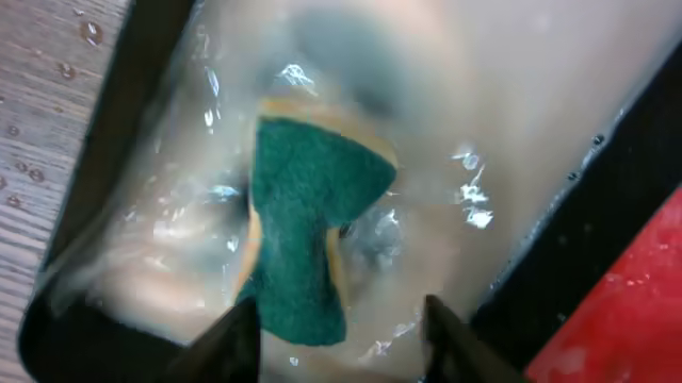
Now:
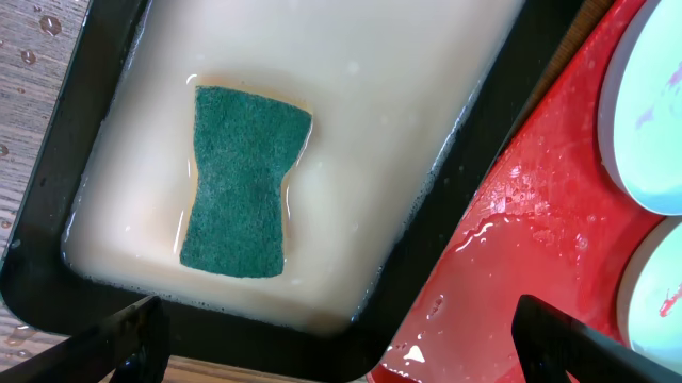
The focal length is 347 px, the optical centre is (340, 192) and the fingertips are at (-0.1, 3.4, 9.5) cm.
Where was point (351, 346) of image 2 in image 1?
out of view
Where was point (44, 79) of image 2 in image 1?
[82, 96]
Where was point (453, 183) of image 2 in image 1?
[571, 247]
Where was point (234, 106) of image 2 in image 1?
[305, 147]
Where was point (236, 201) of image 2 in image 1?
[291, 258]
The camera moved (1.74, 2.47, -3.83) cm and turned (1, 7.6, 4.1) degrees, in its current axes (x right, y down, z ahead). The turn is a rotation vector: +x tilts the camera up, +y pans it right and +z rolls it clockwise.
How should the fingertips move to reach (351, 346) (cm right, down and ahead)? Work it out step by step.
Same point in image 1: out of view, so can't triangulate
Estimated depth ~ 22.2 cm
Right of the camera = (x - centre x) * depth / focal length = (351 - 340) * 22.2 / 347 = 0.7 cm
Down from the camera = (y - centre y) * depth / focal length = (346 - 192) * 22.2 / 347 = 9.9 cm
Offset = (right, down, depth) - fingertips = (0.7, 9.9, 22.2) - (-0.1, 3.4, 9.5) = (0.8, 6.5, 12.7) cm
Between the fingers? no
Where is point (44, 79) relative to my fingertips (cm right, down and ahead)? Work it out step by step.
Same point in image 1: (82, 96)
Lens distortion: small
With the camera's turn undone = (82, 96) rotated by (-1, -7.6, -4.1) degrees = (-3, 114)
Disparity in x = -3 - 44 = -47 px
Pixels from centre = -3 - 340 = -343 px
Depth = (focal length * move right - pixels from centre * move ahead) / disparity = (347 * 1.74 - (-343) * (-3.83)) / (-47) = (603.78 - 1313.69) / (-47) = -709.91 / (-47) = 15.1 cm
Right of the camera ~ -13.1 cm
Down from the camera ~ -5.0 cm
Offset = (right, down, depth) - fingertips = (-13.1, -5.0, 15.1) - (-0.1, 3.4, 9.5) = (-13.0, -8.4, 5.6) cm
Between the fingers? no
